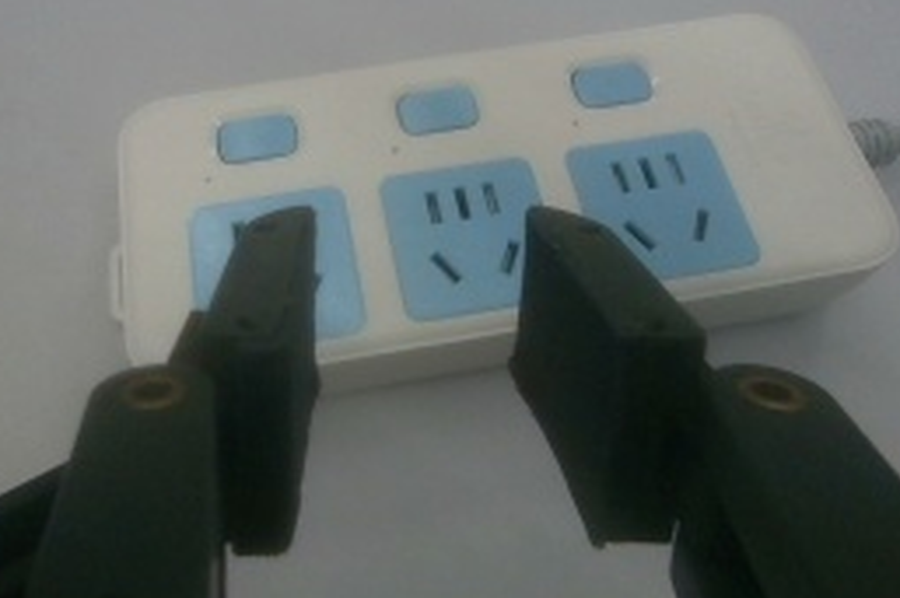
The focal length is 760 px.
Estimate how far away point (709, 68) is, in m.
0.18
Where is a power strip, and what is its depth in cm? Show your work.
Location: (667, 131)
Edges: (114, 264), (858, 154)
Size in pixels = √((858 - 114)² + (264 - 154)²) = 752 px
Real size ≈ 16.7 cm
Depth = focal length · real size / size in pixels = 760 · 16.7 / 752 = 16.9 cm
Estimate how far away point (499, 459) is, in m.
0.17
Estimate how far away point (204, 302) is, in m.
0.16
